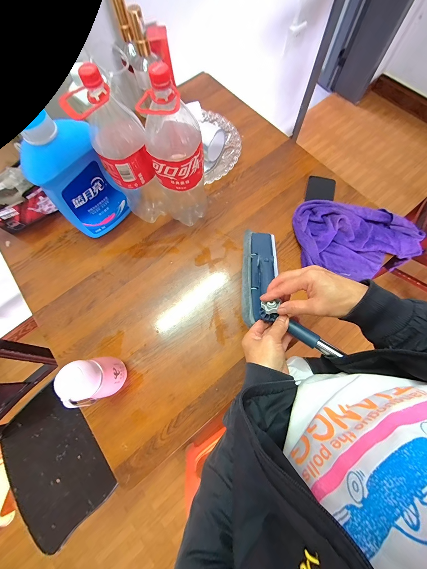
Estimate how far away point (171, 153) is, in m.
0.420
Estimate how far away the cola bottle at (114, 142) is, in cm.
48.8
